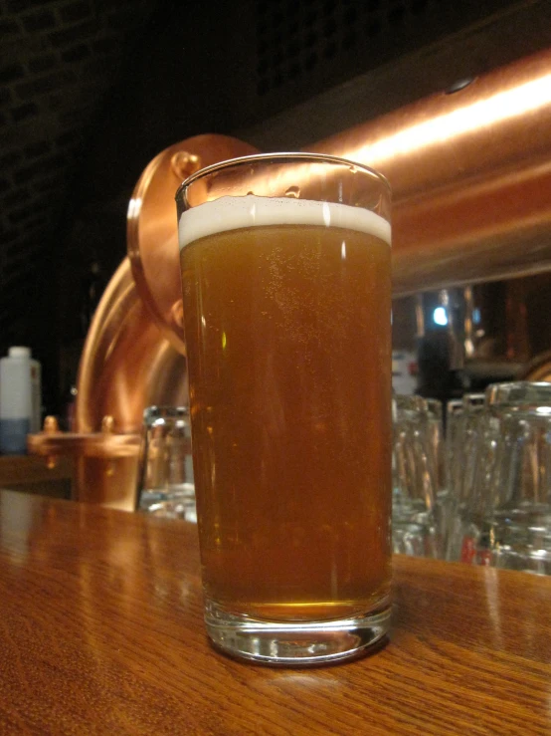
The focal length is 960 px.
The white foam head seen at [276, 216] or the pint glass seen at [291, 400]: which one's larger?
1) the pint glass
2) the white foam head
1
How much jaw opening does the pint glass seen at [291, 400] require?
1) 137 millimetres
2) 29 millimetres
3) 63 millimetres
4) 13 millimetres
3
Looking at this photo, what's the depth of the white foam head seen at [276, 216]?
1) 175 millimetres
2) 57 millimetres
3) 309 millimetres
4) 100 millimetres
3
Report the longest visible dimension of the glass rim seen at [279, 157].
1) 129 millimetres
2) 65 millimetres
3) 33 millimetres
2
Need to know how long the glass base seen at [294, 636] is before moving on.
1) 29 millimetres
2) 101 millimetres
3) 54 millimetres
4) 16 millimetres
3
